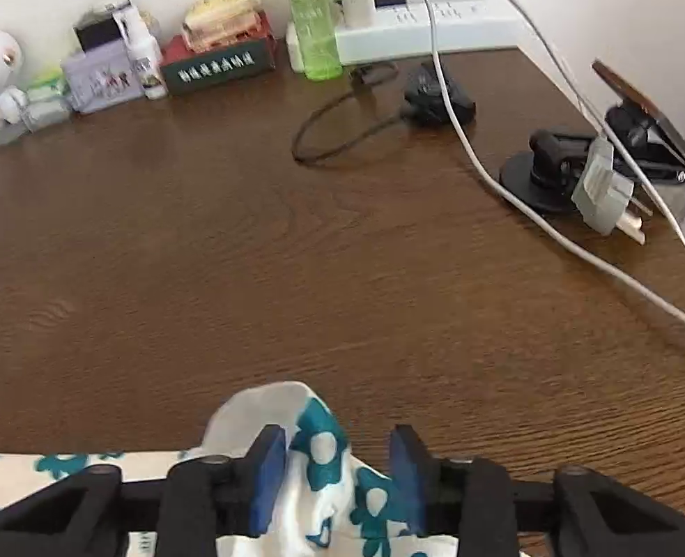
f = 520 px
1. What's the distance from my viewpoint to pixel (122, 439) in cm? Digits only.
21.0
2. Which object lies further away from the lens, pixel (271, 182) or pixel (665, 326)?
pixel (271, 182)
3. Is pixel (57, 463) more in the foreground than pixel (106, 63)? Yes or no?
Yes.
